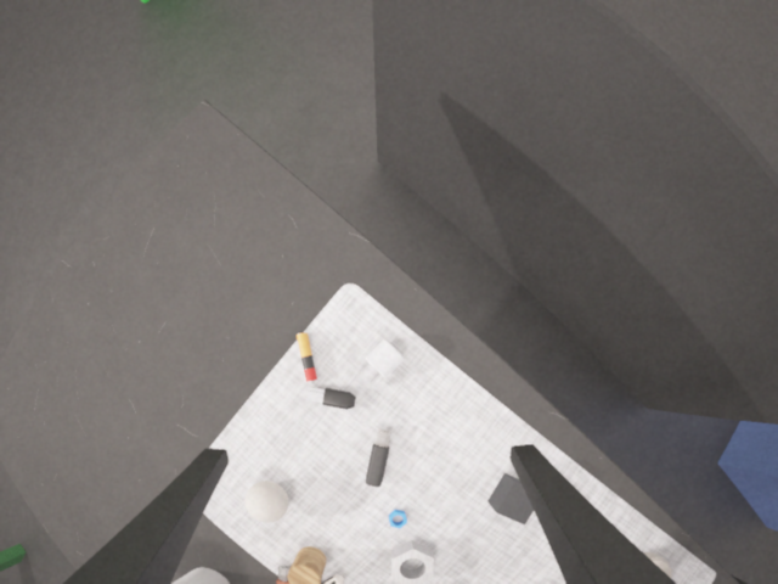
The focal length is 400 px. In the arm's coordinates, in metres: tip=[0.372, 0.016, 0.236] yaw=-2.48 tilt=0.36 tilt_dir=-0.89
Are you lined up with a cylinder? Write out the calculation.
Cylinder: pixel (308, 566)
Going straight down, the gripper lands at: (379, 389)
Error right in the image: about -0.065 m
Error up in the image: about -0.160 m
Image right, in the arm's axes = (cos(yaw), sin(yaw)) = (cos(-2.48), sin(-2.48)) = (-0.789, -0.614)
Image up, in the arm's axes = (-sin(yaw), cos(yaw)) = (0.614, -0.789)
Move = error right * image right + error up * image up = -0.065 * (-0.789, -0.614) + (-0.160) * (0.614, -0.789) = (-0.047, 0.166) m
Goal = tip + move = (0.372, 0.016) + (-0.047, 0.166) = (0.325, 0.182) m
Distance to move = sqrt((-0.047)^2 + 0.166^2) = 0.173 m
Lined up (within 0.02 m)? 0.173 >= 0.02, so no
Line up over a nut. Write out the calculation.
Nut: pixel (398, 523)
Going straight down, the gripper lands at: (379, 389)
Error right in the image: about 0.015 m
Error up in the image: about -0.131 m
Image right, in the arm's axes = (cos(yaw), sin(yaw)) = (cos(-2.48), sin(-2.48)) = (-0.789, -0.614)
Image up, in the arm's axes = (-sin(yaw), cos(yaw)) = (0.614, -0.789)
Move = error right * image right + error up * image up = 0.015 * (-0.789, -0.614) + (-0.131) * (0.614, -0.789) = (-0.092, 0.094) m
Goal = tip + move = (0.372, 0.016) + (-0.092, 0.094) = (0.280, 0.110) m
Distance to move = sqrt((-0.092)^2 + 0.094^2) = 0.132 m
Lined up before the move (within 0.02 m)? 0.132 >= 0.02, so no
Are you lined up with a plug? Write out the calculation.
Plug: pixel (332, 398)
Going straight down, the gripper lands at: (379, 389)
Error right in the image: about -0.042 m
Error up in the image: about -0.008 m
Image right, in the arm's axes = (cos(yaw), sin(yaw)) = (cos(-2.48), sin(-2.48)) = (-0.789, -0.614)
Image up, in the arm's axes = (-sin(yaw), cos(yaw)) = (0.614, -0.789)
Move = error right * image right + error up * image up = -0.042 * (-0.789, -0.614) + (-0.008) * (0.614, -0.789) = (0.028, 0.032) m
Goal = tip + move = (0.372, 0.016) + (0.028, 0.032) = (0.400, 0.048) m
Distance to move = sqrt(0.028^2 + 0.032^2) = 0.043 m
Lined up (within 0.02 m)? 0.043 >= 0.02, so no
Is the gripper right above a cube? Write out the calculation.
Cube: pixel (511, 500)
Going straight down, the gripper lands at: (379, 389)
Error right in the image: about 0.114 m
Error up in the image: about -0.105 m
Image right, in the arm's axes = (cos(yaw), sin(yaw)) = (cos(-2.48), sin(-2.48)) = (-0.789, -0.614)
Image up, in the arm's axes = (-sin(yaw), cos(yaw)) = (0.614, -0.789)
Move = error right * image right + error up * image up = 0.114 * (-0.789, -0.614) + (-0.105) * (0.614, -0.789) = (-0.154, 0.013) m
Goal = tip + move = (0.372, 0.016) + (-0.154, 0.013) = (0.218, 0.029) m
Distance to move = sqrt((-0.154)^2 + 0.013^2) = 0.155 m
Lined up (within 0.02 m)? 0.155 >= 0.02, so no
